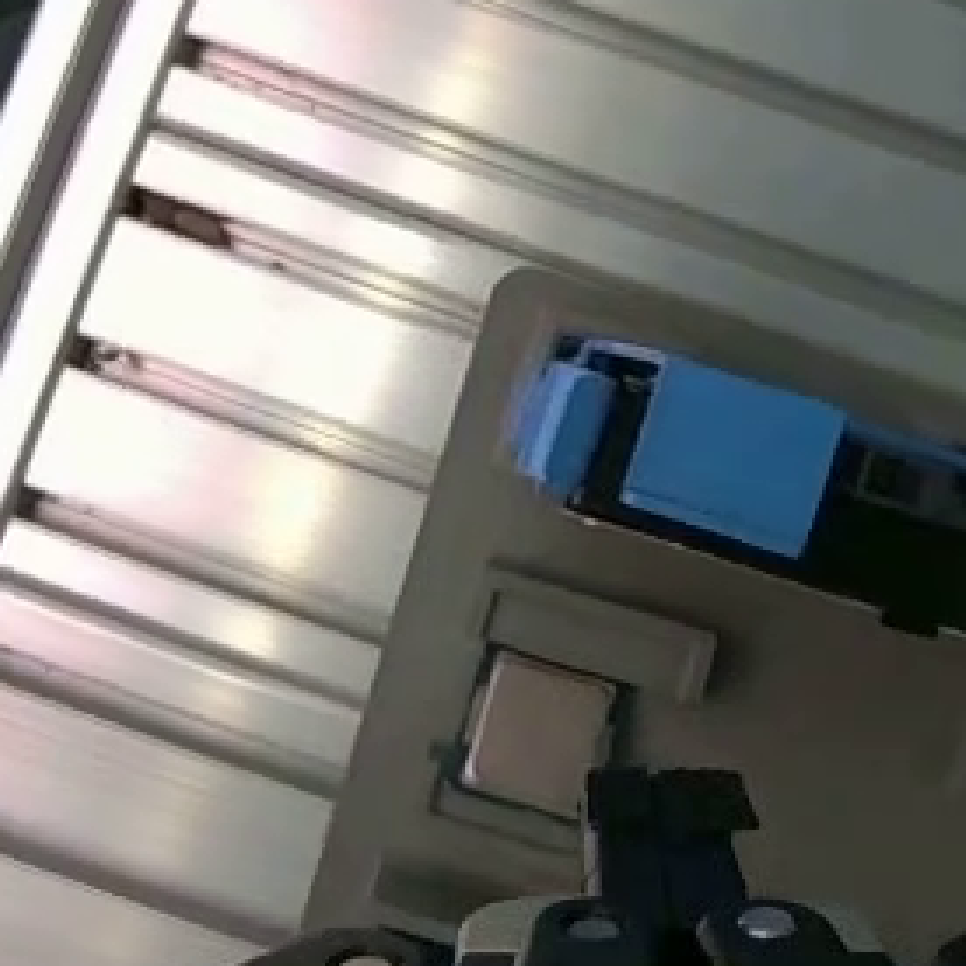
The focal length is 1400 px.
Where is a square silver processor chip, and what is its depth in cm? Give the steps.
Location: (540, 722)
Endpoints: (470, 715), (608, 755)
Size in pixels = sqrt((608 - 470)^2 + (755 - 715)^2) = 144 px
Actual size: about 3.4 cm
Distance = focal length * actual size / size in pixels = 1400 * 3.4 / 144 = 33.1 cm
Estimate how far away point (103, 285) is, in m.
0.348
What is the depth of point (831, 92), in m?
0.352
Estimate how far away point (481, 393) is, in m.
0.339
